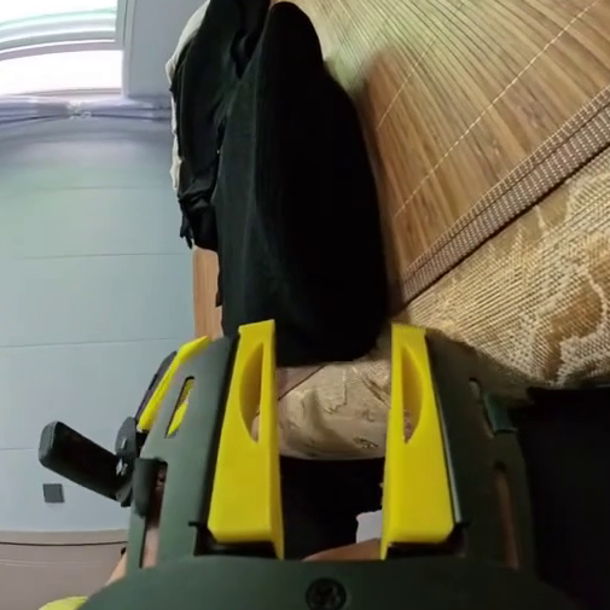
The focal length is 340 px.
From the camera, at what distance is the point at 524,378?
0.429 feet

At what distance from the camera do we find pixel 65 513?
137.9 centimetres

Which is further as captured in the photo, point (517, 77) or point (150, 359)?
point (150, 359)

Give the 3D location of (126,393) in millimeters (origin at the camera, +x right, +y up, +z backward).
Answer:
(-1038, -480, -1754)

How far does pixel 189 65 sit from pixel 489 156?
88.9 centimetres

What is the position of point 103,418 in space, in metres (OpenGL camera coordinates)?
(-1.154, -0.606, -1.655)

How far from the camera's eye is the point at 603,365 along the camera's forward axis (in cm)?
10.1

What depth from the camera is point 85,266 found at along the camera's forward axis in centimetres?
195.6

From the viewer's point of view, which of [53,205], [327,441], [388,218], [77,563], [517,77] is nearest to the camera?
[517,77]

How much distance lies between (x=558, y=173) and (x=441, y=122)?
8.2cm

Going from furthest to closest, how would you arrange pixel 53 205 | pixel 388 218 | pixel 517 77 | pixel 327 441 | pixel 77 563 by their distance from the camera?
1. pixel 53 205
2. pixel 77 563
3. pixel 327 441
4. pixel 388 218
5. pixel 517 77

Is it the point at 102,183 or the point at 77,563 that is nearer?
the point at 77,563

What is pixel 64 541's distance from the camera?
1310mm

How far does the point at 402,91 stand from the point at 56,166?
9.689ft

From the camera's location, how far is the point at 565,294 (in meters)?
0.104

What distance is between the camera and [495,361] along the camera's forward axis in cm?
14.1

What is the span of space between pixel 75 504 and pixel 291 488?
1653 millimetres

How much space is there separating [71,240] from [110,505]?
1.674m

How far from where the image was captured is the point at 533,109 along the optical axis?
10.7cm

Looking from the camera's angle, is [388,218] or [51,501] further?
[51,501]

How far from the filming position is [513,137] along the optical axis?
11.8 centimetres

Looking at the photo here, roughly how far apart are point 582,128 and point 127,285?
2.280 metres

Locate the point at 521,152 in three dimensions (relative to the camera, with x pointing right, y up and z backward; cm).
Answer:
(8.8, 6.6, -11.5)
